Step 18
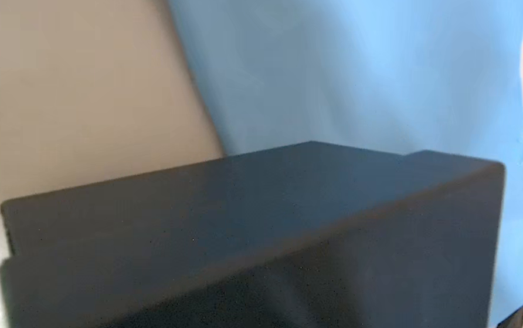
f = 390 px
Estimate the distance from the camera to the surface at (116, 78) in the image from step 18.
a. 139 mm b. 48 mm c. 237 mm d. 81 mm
a.
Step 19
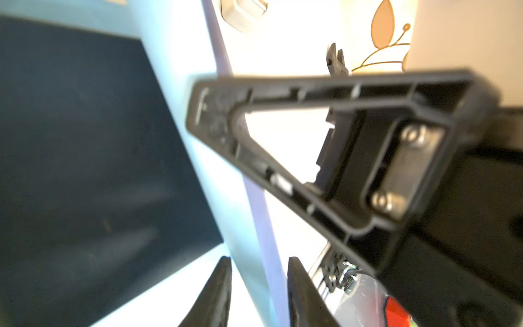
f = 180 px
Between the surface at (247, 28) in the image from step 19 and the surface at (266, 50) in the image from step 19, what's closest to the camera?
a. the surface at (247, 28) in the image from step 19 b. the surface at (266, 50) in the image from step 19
a.
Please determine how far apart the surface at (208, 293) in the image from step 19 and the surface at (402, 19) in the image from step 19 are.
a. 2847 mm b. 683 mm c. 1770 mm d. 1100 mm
b.
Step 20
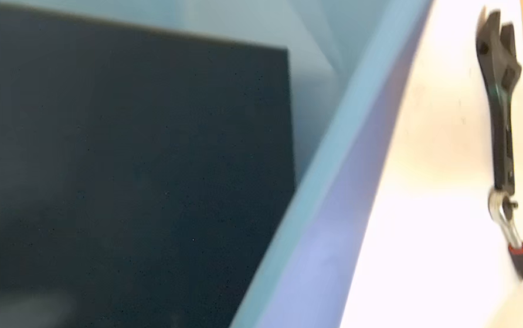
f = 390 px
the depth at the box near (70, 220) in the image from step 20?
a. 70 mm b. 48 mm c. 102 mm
c.
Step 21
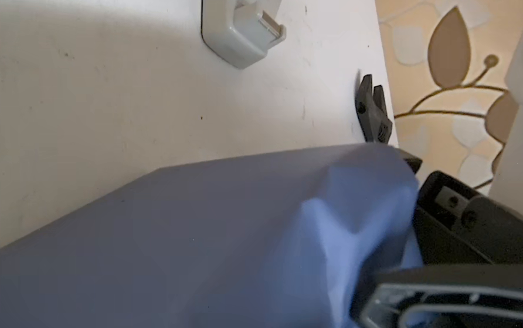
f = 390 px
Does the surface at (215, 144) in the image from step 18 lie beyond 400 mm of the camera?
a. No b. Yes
a.
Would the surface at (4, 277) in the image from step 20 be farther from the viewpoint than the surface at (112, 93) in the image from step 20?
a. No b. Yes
a.
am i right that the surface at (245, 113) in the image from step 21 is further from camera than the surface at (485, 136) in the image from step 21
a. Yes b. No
b.
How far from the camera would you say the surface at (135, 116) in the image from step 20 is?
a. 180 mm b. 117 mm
b.
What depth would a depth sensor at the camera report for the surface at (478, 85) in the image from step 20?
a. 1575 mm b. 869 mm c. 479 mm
c.
